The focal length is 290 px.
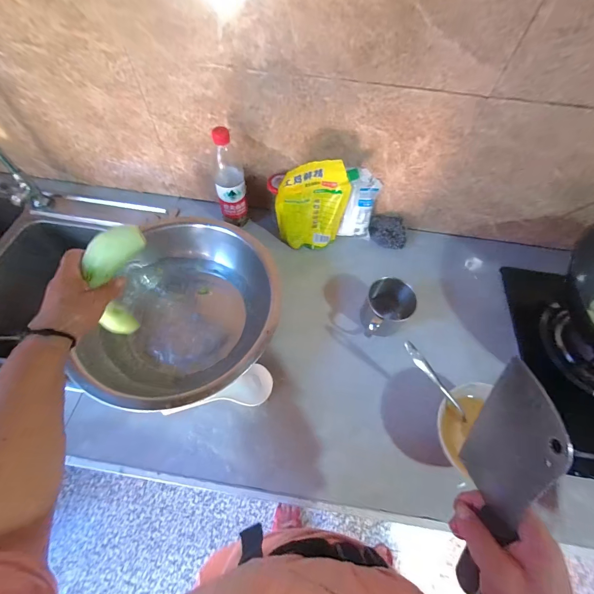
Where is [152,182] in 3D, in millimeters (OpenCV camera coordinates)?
(-357, -281, 724)

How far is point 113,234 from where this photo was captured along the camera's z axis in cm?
35.5

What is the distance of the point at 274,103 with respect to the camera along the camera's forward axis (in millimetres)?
523

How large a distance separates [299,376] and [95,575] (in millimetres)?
1157

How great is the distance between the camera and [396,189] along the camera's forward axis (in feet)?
2.100

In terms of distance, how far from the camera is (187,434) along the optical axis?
1.630ft

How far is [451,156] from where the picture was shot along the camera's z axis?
0.562 metres

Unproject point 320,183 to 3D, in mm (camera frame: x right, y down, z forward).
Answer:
(46, -221, 574)

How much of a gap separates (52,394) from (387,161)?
2.113 feet

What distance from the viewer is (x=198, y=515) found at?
3.540 ft

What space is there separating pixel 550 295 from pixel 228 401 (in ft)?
2.258

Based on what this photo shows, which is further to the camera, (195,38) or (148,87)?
(148,87)

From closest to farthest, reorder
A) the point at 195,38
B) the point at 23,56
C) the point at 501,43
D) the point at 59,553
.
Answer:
1. the point at 501,43
2. the point at 195,38
3. the point at 23,56
4. the point at 59,553

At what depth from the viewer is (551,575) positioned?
0.215 m

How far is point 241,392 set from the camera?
20.99 inches

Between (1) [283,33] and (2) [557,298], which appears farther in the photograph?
(2) [557,298]

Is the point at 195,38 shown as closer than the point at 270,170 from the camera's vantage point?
Yes

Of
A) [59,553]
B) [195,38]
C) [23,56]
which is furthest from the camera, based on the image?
[59,553]

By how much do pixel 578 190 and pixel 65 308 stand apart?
2.953 ft

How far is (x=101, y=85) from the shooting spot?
54.1cm

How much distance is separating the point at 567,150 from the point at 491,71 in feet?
0.721

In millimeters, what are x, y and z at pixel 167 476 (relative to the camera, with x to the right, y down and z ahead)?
(-207, 286, 469)

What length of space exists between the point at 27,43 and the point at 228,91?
34.3 cm
